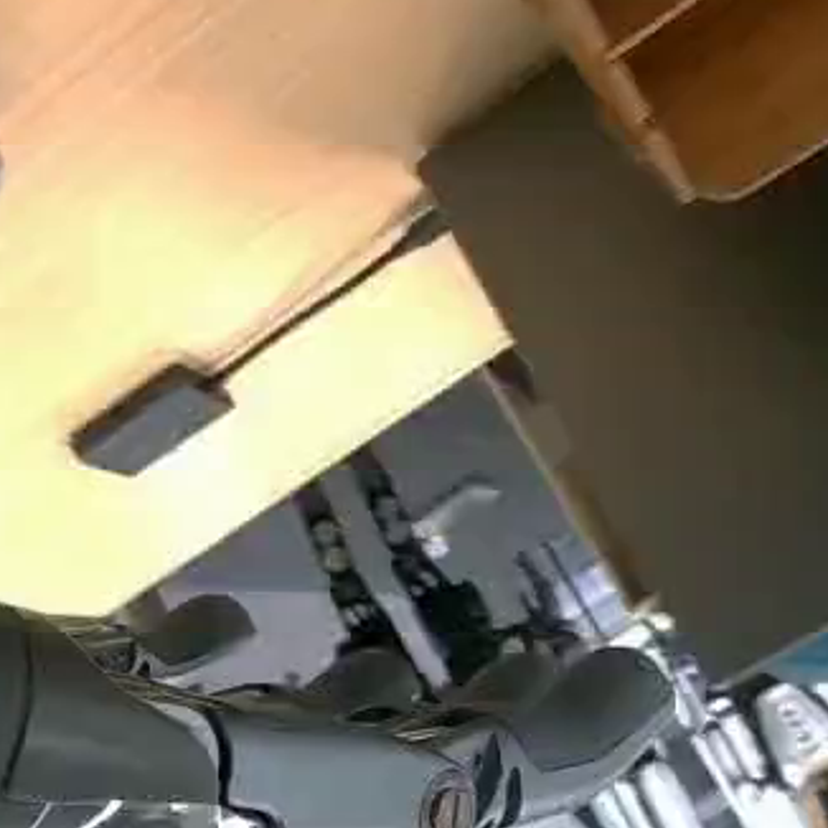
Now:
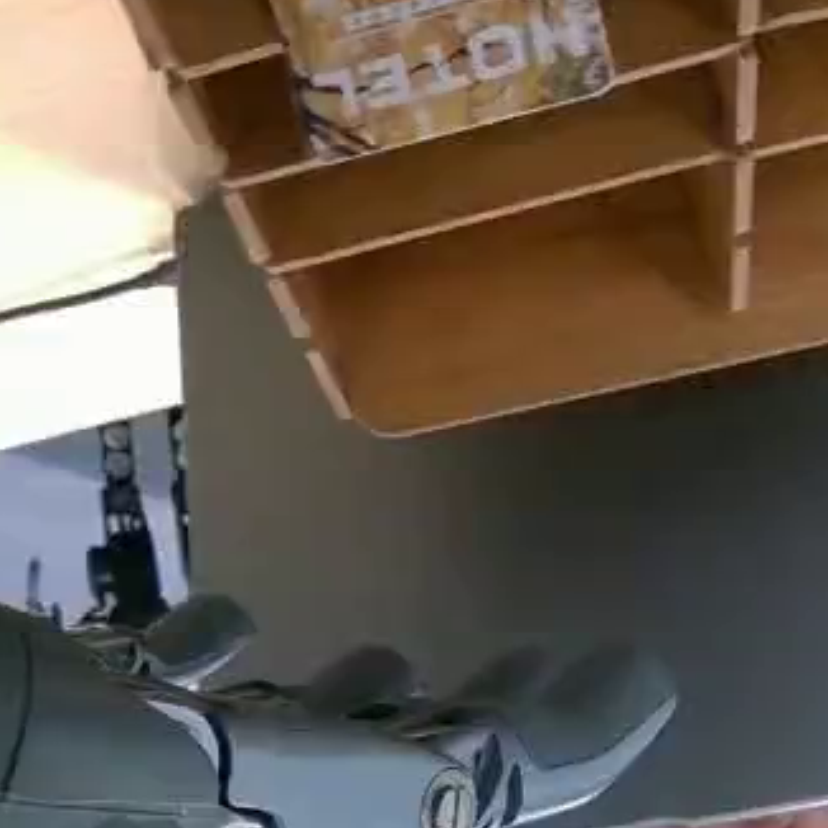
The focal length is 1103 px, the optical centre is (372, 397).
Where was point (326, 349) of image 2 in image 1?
[662, 127]
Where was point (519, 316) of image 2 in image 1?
[817, 48]
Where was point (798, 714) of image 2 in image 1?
out of view
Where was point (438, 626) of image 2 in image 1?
[825, 381]
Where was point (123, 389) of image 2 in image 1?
[386, 390]
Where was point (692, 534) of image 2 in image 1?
out of view
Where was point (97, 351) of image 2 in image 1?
[362, 350]
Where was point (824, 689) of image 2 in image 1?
out of view
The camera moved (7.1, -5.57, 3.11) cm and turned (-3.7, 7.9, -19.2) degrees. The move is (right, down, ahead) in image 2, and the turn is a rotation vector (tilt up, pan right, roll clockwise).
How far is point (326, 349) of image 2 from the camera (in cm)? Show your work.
Match in image 1: (662, 127)
Lens distortion: small
Corrected for the turn = (662, 127) rotated by (3.7, -7.9, 19.2) degrees = (592, 146)
Disparity in x = 592 - 326 = 266 px
Pixels from centre = 592 - 372 = 220 px
Depth = (focal length × move right - pixels from centre × move ahead) / disparity = (1103 × 7.1 - 220 × 3.11) / 266 = (7831.3 - 684.2) / 266 = 7147.1 / 266 = 26.9 cm
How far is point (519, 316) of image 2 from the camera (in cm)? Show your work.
Match in image 1: (817, 48)
Lens distortion: small
Corrected for the turn = (817, 48) rotated by (3.7, -7.9, 19.2) degrees = (754, 126)
Disparity in x = 754 - 519 = 235 px
Pixels from centre = 754 - 372 = 382 px
Depth = (focal length × move right - pixels from centre × move ahead) / disparity = (1103 × 7.1 - 382 × 3.11) / 235 = (7831.3 - 1188.02) / 235 = 6643.28 / 235 = 28.3 cm
